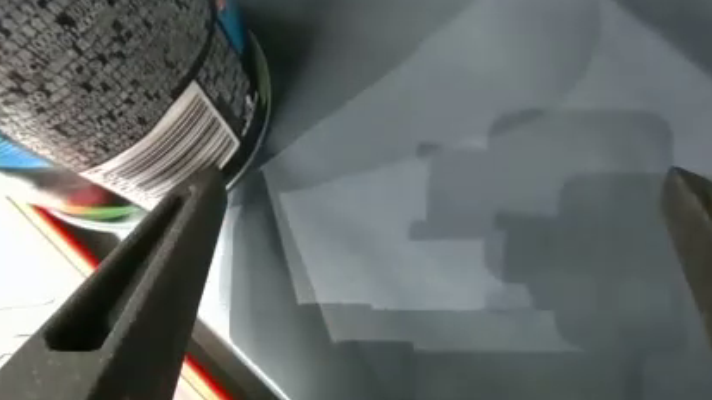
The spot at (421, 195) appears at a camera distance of 13.9 centimeters.
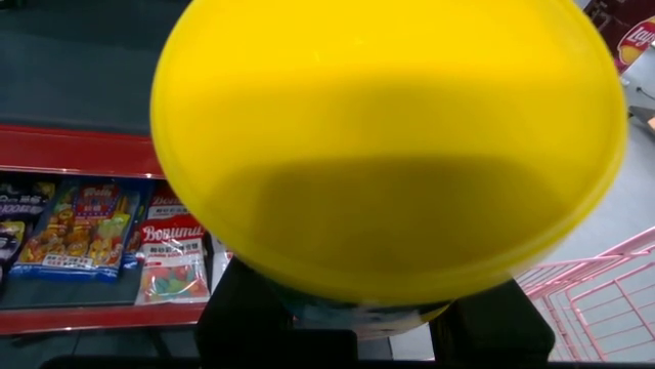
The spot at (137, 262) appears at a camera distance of 63.7 centimeters.
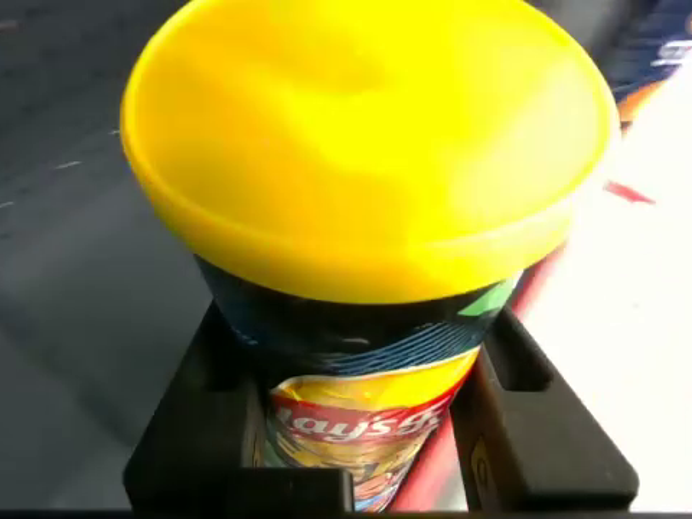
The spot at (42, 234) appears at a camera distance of 33.2 centimeters.
